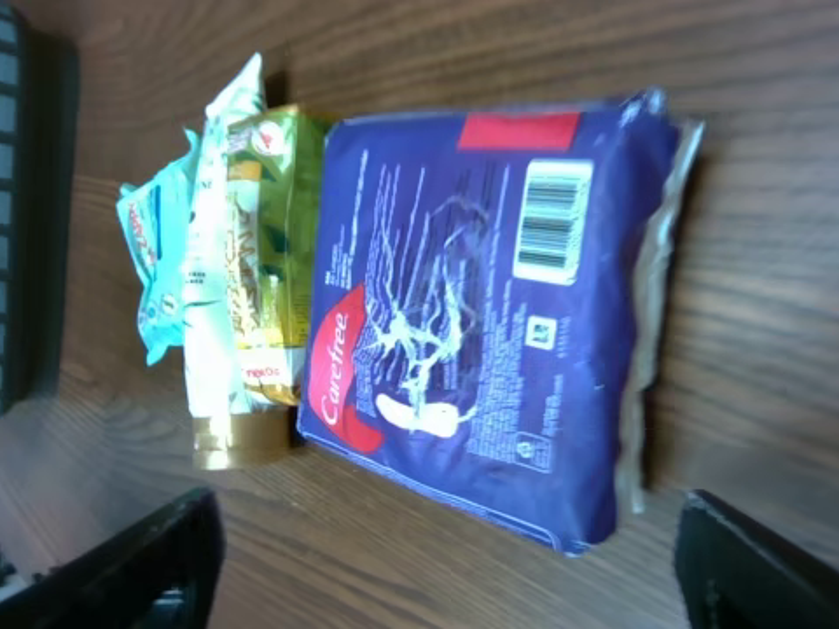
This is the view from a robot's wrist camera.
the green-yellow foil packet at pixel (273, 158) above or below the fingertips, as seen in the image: Above
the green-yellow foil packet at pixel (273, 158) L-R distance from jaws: Left: 76 millimeters
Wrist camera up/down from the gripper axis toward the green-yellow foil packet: Up
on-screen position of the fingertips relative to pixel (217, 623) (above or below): Above
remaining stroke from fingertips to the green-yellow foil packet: 178 millimeters
